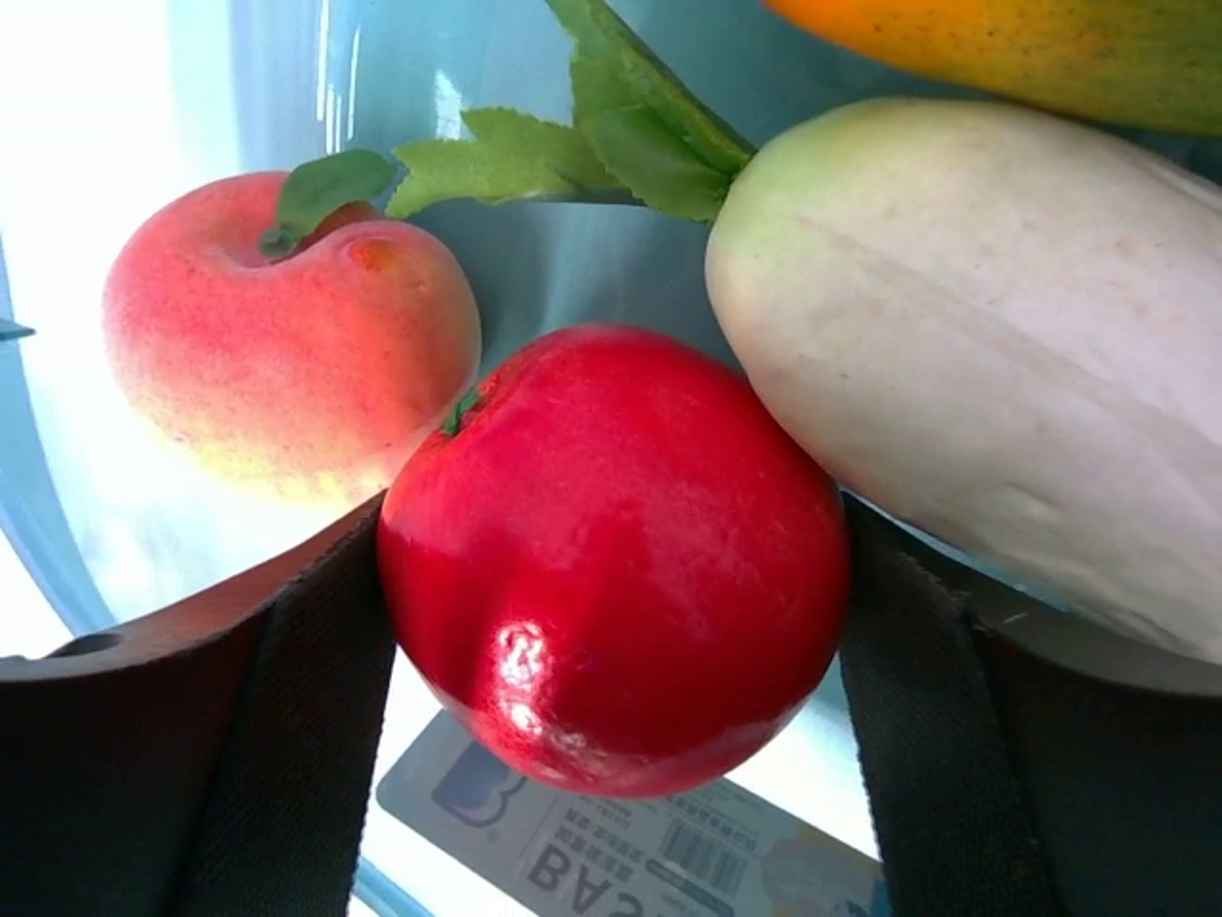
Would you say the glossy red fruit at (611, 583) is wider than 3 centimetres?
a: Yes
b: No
a
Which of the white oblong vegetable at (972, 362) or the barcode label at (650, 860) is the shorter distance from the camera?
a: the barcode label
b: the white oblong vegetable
b
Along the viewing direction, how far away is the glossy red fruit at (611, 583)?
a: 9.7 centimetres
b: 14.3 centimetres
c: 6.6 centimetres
a
